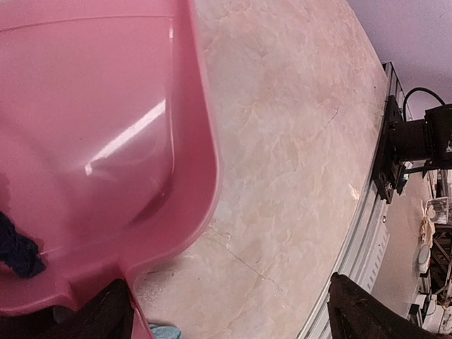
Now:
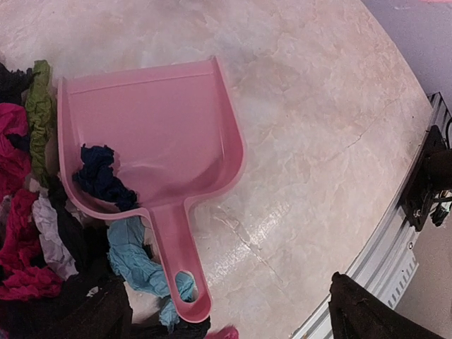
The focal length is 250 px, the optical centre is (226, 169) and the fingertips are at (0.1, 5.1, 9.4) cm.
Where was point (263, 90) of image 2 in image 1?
[239, 56]
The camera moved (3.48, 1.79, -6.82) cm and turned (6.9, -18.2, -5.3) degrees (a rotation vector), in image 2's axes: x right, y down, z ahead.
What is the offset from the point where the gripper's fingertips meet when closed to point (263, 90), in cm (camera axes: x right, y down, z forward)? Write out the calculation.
Same point in image 1: (239, 56)
Lens distortion: small
Without the rotation = (239, 56) rotated by (-6.9, 18.2, 5.3) degrees = (330, 89)
Shift in x = 330 - 263 = 67 px
Pixels from centre = 330 - 226 = 104 px
Depth = (focal length * move right - pixels from centre * move ahead) / shift = (250 * 3.48 - 104 * (-6.82)) / 67 = (870 - (-709.28)) / 67 = 1579.28 / 67 = 23.6 cm
Right of the camera: about 3.6 cm
Down from the camera: about -7.8 cm
Offset = (right, down, depth) - fingertips = (3.6, -7.8, 23.6) - (0.1, 5.1, 9.4) = (3.5, -12.9, 14.2) cm
Would closing now pinch that exact spot? no
